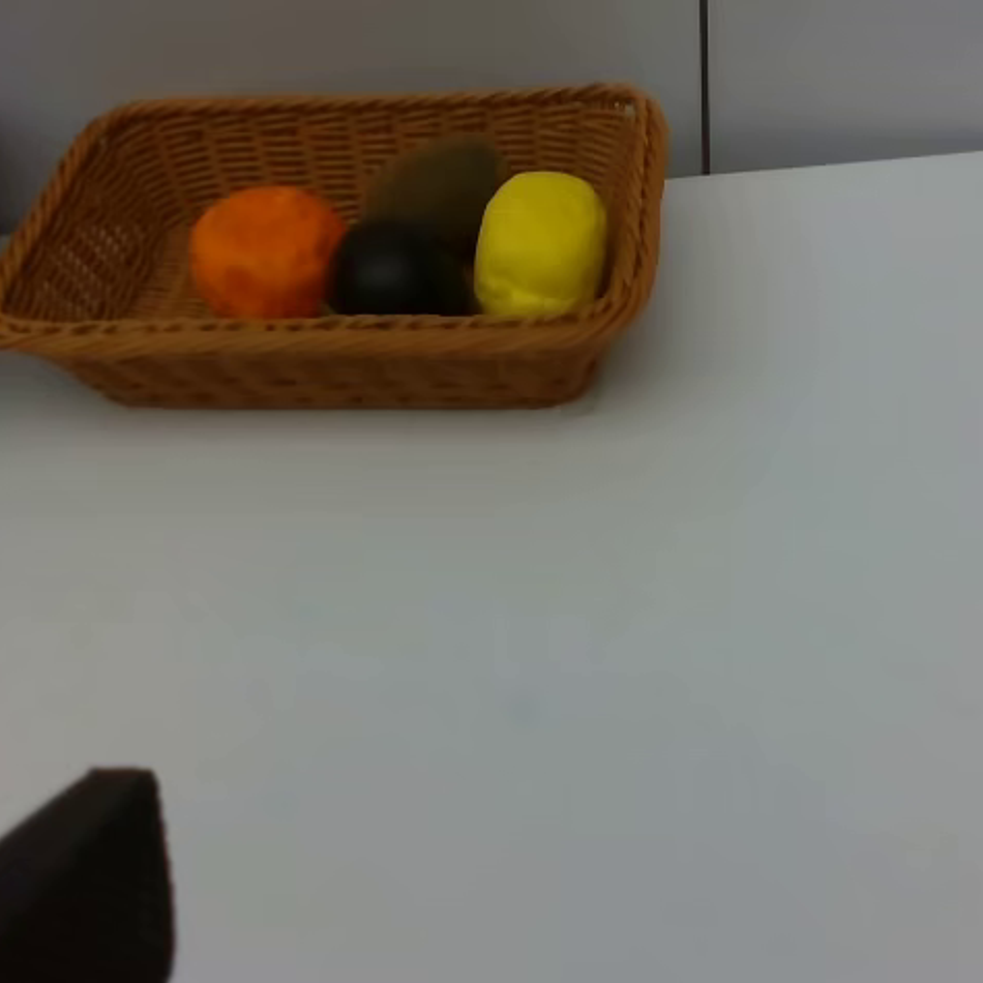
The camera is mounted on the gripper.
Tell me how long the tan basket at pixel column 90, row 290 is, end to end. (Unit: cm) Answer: 28.9
